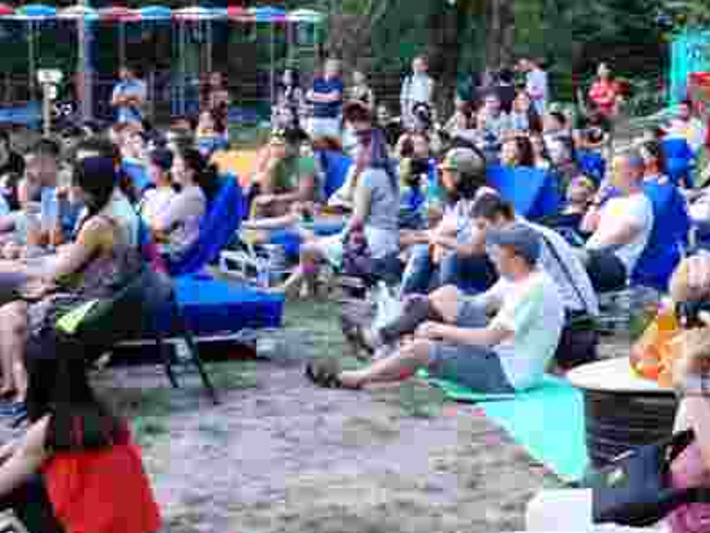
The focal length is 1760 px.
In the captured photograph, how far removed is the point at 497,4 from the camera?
28742mm

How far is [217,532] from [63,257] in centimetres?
218

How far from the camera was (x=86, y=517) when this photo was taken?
5.84 metres

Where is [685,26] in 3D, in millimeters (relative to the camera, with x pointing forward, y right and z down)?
(26513, 5028, -3668)

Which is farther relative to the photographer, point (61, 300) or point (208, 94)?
point (208, 94)

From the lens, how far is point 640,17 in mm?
40616

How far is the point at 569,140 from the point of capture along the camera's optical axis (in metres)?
17.3

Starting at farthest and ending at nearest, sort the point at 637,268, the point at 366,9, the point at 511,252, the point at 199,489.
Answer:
1. the point at 366,9
2. the point at 637,268
3. the point at 511,252
4. the point at 199,489

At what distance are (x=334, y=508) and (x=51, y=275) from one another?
219cm

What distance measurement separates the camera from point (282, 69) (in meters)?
37.9

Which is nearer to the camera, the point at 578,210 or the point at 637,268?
the point at 637,268

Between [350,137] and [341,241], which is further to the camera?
[350,137]

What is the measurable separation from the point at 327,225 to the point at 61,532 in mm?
7793

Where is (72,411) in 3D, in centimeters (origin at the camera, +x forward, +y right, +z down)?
(585, -91, 47)

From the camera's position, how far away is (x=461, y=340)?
29.6 ft

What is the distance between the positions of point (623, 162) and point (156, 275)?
3684mm

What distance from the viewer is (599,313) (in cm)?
1067

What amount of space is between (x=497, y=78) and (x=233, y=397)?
19.4 meters

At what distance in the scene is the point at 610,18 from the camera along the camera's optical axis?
40226 millimetres

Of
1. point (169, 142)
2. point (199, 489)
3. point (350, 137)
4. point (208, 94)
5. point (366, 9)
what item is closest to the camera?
point (199, 489)

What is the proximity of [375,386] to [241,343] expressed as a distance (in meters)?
1.29

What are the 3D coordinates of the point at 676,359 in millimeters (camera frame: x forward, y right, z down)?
(3612, 667, 194)

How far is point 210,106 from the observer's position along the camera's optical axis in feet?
69.8
